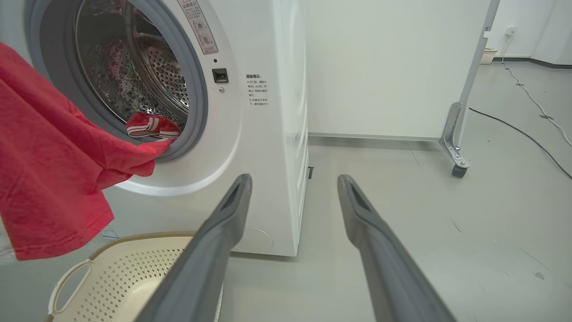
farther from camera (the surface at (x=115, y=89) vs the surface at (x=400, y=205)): surface at (x=400, y=205)
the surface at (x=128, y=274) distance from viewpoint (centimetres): 48
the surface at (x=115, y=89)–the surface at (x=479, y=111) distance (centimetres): 163
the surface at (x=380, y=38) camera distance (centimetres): 69
